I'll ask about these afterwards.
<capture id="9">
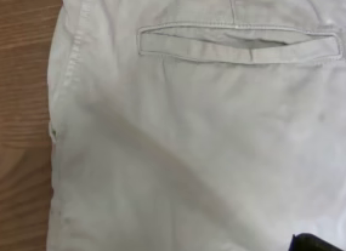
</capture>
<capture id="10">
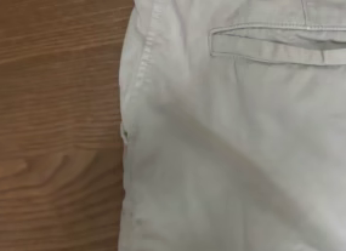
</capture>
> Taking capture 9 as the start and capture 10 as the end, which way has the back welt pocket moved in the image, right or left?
right
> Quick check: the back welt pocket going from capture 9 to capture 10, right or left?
right
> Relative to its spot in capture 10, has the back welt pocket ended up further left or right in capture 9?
left
